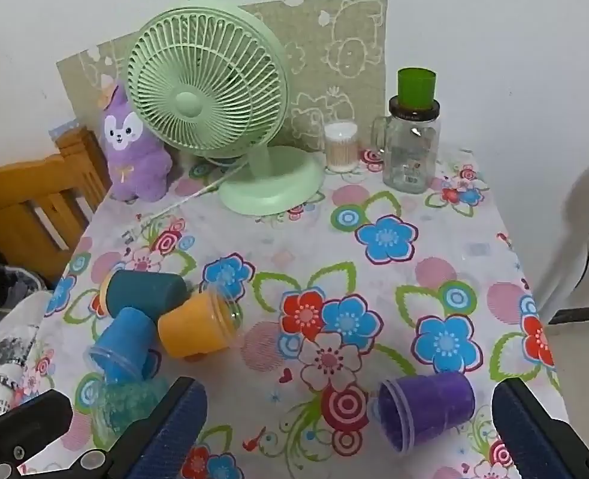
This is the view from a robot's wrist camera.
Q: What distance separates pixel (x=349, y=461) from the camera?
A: Around 11.7 inches.
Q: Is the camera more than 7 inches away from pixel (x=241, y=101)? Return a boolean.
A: True
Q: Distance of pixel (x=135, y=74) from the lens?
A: Around 15.4 inches.
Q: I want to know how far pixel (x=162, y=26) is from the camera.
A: Around 13.5 inches.
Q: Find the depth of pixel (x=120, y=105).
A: Around 22.3 inches.
